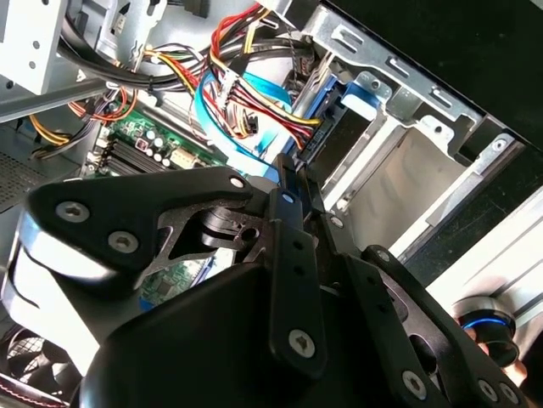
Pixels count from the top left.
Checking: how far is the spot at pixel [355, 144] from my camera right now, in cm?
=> 16.9
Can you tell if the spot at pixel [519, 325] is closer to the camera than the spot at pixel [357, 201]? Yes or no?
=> no
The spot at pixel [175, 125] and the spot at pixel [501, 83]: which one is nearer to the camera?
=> spot at pixel [501, 83]
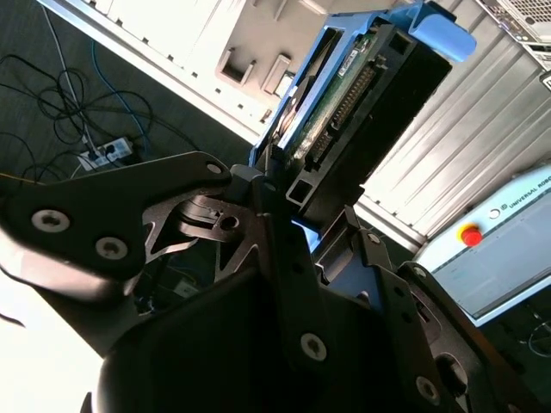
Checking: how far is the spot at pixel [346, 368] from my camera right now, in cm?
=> 7.4
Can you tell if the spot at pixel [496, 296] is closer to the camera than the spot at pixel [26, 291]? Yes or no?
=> no
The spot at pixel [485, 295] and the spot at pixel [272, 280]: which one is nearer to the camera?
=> spot at pixel [272, 280]
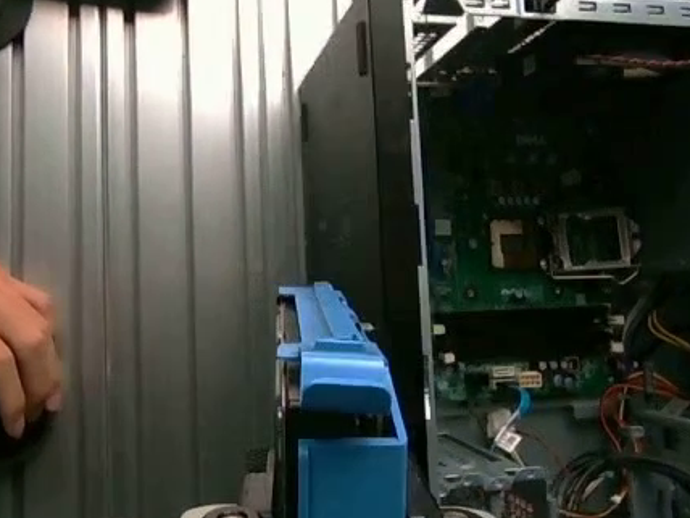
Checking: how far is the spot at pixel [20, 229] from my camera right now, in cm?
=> 43.1
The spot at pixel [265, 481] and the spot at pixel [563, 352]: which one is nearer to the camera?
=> spot at pixel [265, 481]
